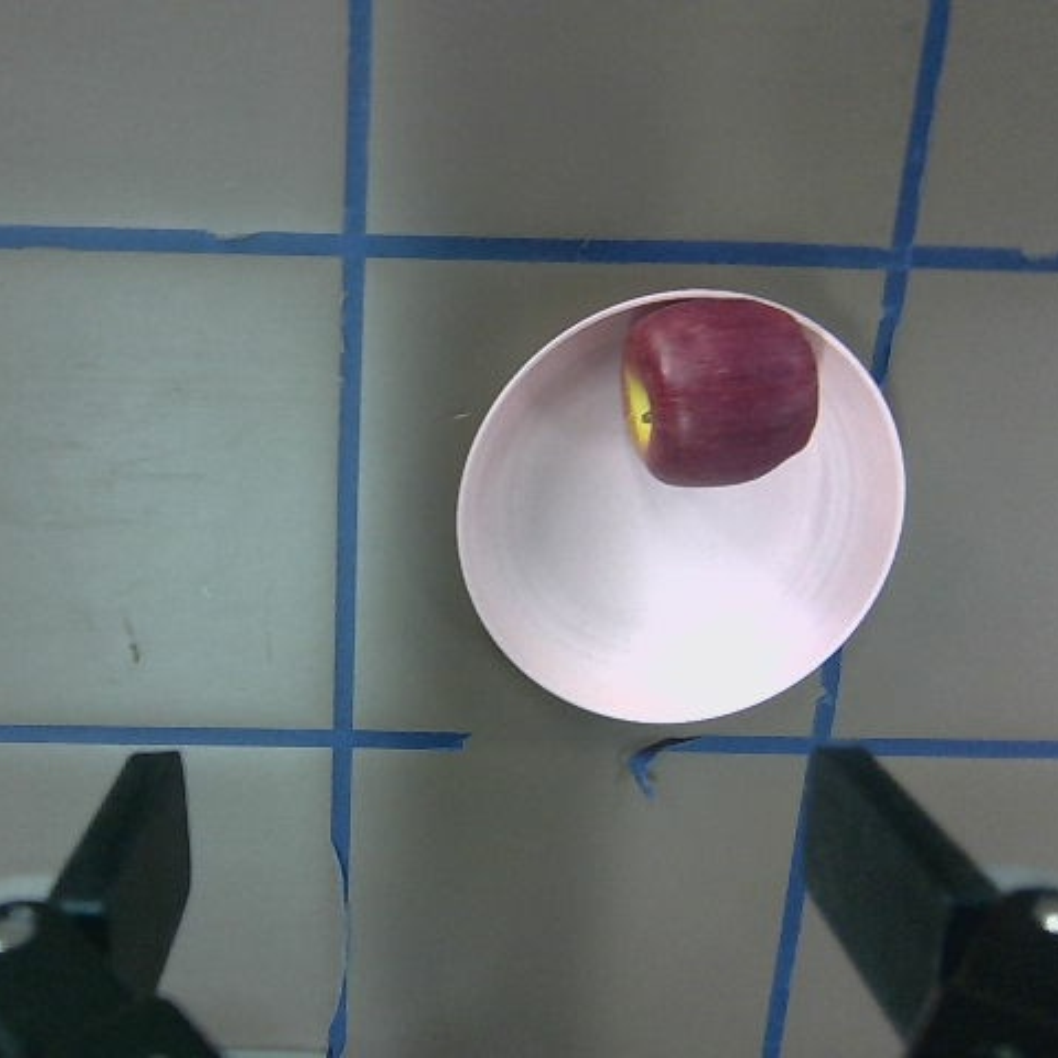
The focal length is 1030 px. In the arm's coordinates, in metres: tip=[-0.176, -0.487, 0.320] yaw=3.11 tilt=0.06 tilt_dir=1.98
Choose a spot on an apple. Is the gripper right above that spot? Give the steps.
Apple: at (717, 369)
Spot straight below the gripper: (442, 429)
Offset right in the image ≈ 0.102 m
Offset up in the image ≈ 0.034 m
Image right, in the arm's axes = (cos(yaw), sin(yaw)) = (cos(3.11), sin(3.11)) = (-1.000, 0.032)
Image up, in the arm's axes = (-sin(yaw), cos(yaw)) = (-0.032, -1.000)
Move = offset right · image right + offset up · image up = 0.102 · (-1.000, 0.032) + 0.034 · (-0.032, -1.000) = (-0.103, -0.031) m
New position = tip + move = (-0.176, -0.487) + (-0.103, -0.031) = (-0.279, -0.518) m
Length of the move = √((-0.103)² + (-0.031)²) = 0.108 m
Lined up (within 0.02 m)? 0.108 ≥ 0.02, so no
